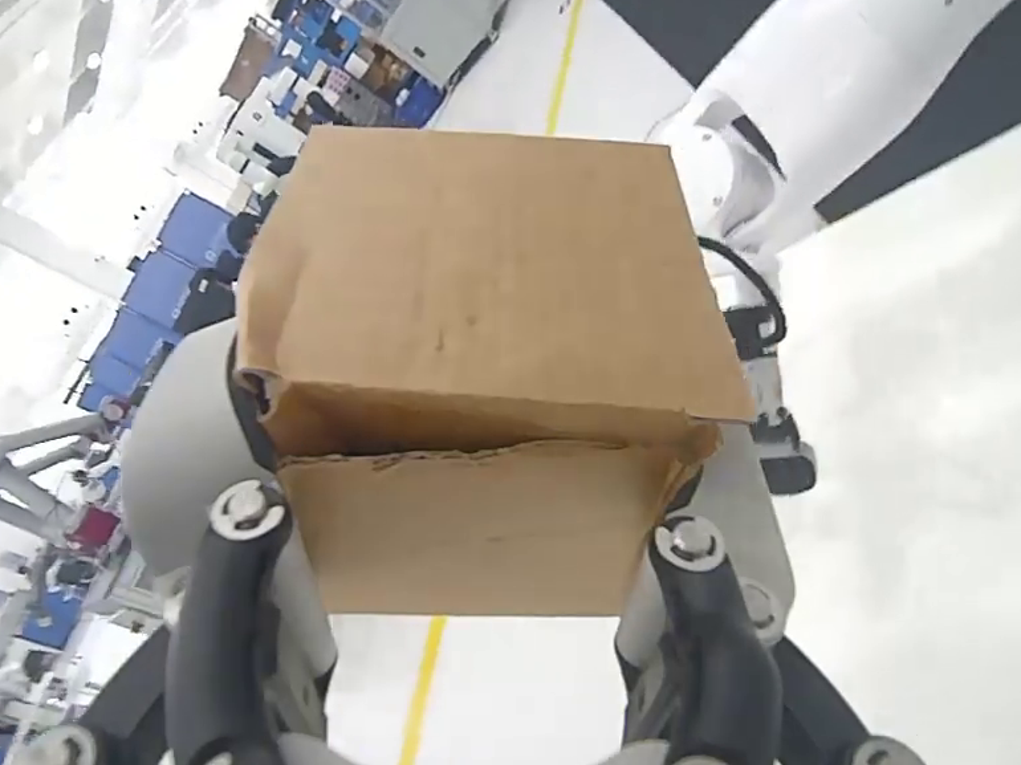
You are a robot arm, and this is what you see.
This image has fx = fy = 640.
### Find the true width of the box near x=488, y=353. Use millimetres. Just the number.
78

